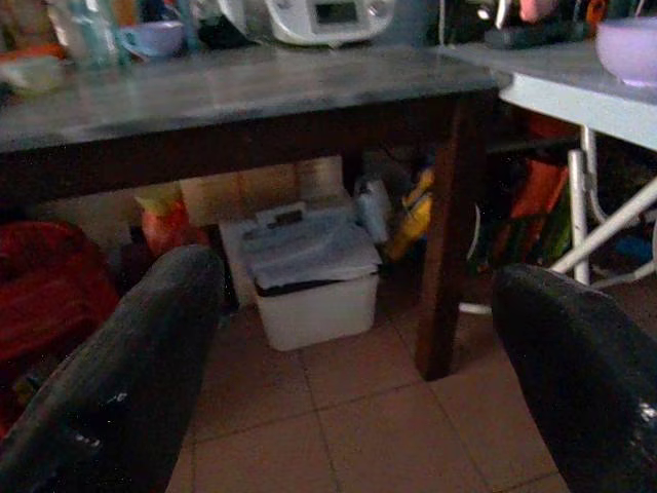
(1) Find the distance between point 233,157 and the camera. (in millimetres)
Solution: 575
(2) Could you estimate how far point 410,174 is from the camera, in millimetres?
Solution: 1172
(3) How far from the camera would you say point 455,15 is, in millimetres?
Solution: 1033
(4) What is the depth value of point 472,159, in millimetres?
Solution: 687
(5) Where along the depth axis is point 449,414, counting from the camera, in millimetres?
Solution: 955
